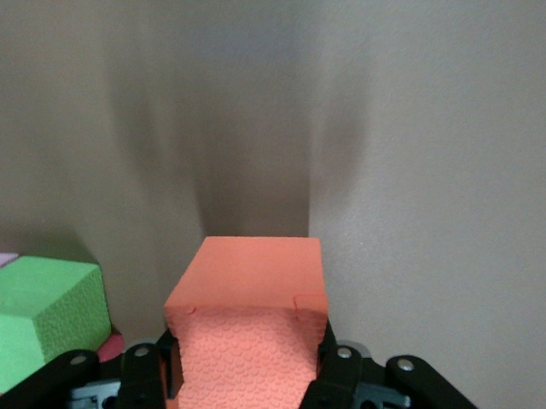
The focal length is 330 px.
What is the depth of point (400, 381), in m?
0.102
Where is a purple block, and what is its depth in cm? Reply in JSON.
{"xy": [6, 257], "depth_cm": 23.3}
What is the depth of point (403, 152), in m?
0.186
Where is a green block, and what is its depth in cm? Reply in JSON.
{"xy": [54, 310], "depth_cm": 19.3}
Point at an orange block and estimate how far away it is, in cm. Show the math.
Pixel: (247, 306)
Edges: (168, 322), (325, 322)
Apparent span = 325 − 168 = 157 px
Actual span ≈ 5.8 cm
Distance = focal length × actual span ÷ apparent span = 330 × 5.8 ÷ 157 = 12.2 cm
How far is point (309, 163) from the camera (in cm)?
19.4
